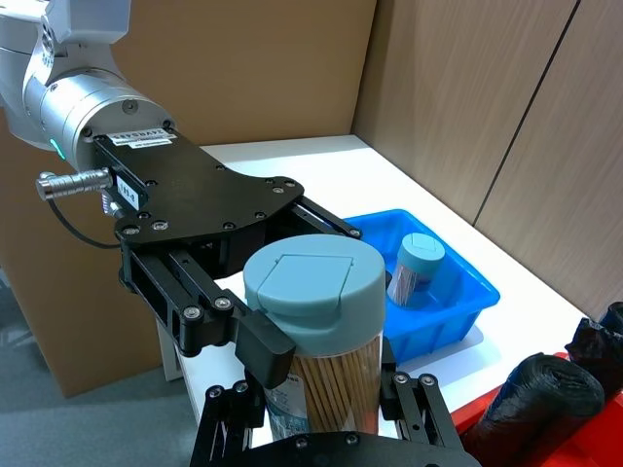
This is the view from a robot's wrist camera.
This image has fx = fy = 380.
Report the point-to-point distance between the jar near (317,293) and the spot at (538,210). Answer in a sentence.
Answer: The direct distance between the jar near (317,293) and the spot at (538,210) works out to 53.4 cm.
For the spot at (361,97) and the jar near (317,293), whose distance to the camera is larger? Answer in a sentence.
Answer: Ranking the spot at (361,97) and the jar near (317,293) by depth, the farther comes out as the spot at (361,97).
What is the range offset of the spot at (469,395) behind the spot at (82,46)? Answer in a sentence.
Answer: The front-to-back separation from the spot at (82,46) back to the spot at (469,395) is 18.1 cm.
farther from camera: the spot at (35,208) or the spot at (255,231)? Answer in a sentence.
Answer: Out of the spot at (35,208) and the spot at (255,231), the one further from the camera is the spot at (35,208).
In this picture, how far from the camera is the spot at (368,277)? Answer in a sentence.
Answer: The estimated depth of the spot at (368,277) from the camera is 13.1 cm.
